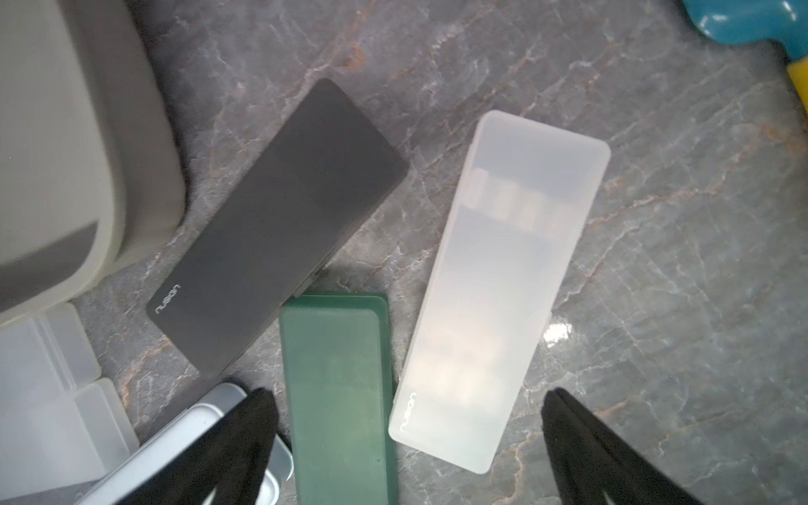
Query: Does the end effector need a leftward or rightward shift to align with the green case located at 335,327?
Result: Left
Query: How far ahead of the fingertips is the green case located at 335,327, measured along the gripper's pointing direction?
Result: 7.6 cm
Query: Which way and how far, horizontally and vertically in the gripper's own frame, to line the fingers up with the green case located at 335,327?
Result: Left: 4.6 cm, down: 3.5 cm
